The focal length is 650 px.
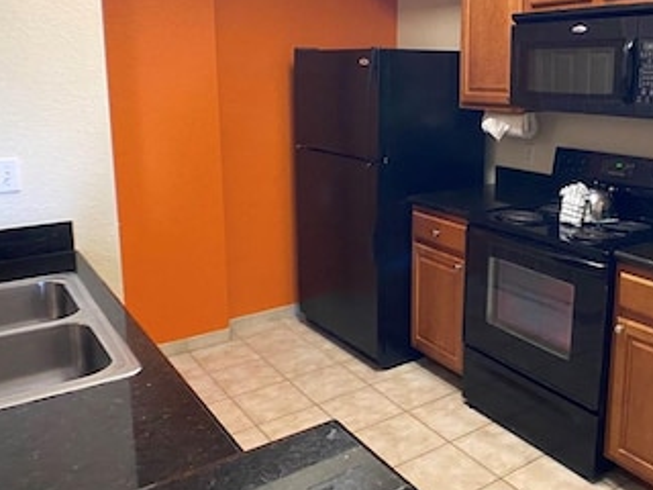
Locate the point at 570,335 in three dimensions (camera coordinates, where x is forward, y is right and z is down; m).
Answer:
(2.37, 0.91, 0.33)

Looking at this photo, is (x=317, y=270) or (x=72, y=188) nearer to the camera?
(x=72, y=188)

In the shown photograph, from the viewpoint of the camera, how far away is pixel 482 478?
2.51 meters

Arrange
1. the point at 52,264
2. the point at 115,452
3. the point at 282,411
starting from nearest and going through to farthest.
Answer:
the point at 115,452 < the point at 52,264 < the point at 282,411

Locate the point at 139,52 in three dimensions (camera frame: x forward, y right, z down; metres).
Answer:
(3.22, -0.89, -0.94)

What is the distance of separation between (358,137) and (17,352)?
73.8 inches

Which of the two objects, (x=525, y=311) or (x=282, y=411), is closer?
(x=525, y=311)

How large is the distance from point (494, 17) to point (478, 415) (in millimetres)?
1784

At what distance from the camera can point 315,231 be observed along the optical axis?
12.1 ft

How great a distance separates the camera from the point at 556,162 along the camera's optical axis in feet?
9.68

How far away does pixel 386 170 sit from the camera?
3111mm

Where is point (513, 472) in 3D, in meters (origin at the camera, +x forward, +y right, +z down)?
(2.53, 0.73, 0.87)

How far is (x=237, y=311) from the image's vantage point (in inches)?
155

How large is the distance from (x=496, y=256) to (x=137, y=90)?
1.90 meters

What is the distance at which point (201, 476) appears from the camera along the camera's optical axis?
32.3 inches

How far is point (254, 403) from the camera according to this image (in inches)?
124

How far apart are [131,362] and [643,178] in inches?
80.6

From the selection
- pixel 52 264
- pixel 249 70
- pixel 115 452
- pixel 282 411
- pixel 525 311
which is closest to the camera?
pixel 115 452

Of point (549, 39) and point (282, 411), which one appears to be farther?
point (282, 411)

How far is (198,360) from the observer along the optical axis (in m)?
3.62

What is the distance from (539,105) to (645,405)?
48.5 inches

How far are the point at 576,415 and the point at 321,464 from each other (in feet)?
6.16

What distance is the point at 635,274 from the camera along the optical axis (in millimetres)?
2104
